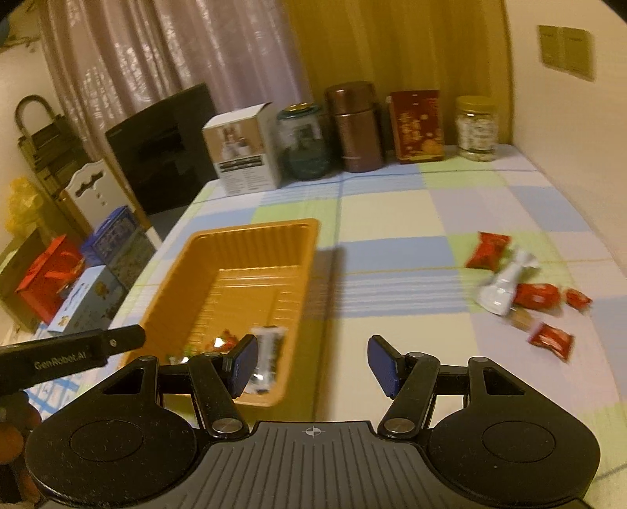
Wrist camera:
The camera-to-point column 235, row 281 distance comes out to 0.451 m.
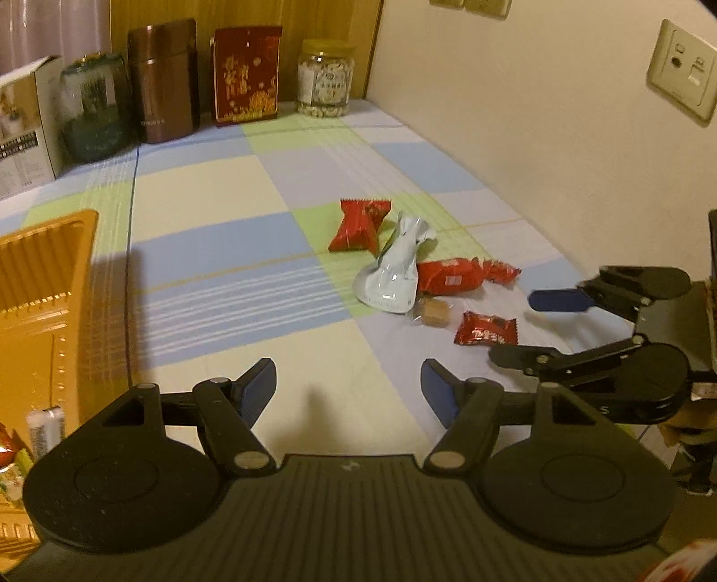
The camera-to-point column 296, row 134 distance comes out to 0.488 m.
